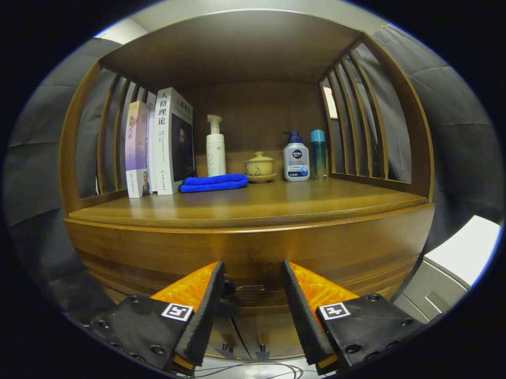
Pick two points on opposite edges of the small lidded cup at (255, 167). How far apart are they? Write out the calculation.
Actual size ≈ 6.7 cm
Opposite edges: (245, 168), (274, 166)
Size in pixels = √((274 - 245)² + (168 - 166)²) = 29 px
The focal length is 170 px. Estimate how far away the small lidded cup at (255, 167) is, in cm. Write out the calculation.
Depth = focal length × actual size / size in pixels = 170 × 6.7 / 29 = 39.3 cm
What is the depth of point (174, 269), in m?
0.145
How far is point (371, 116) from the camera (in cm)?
25.4
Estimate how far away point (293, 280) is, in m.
0.106
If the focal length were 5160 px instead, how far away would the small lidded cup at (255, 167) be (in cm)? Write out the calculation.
Depth = focal length × actual size / size in pixels = 5160 × 6.7 / 29 = 1192.1 cm
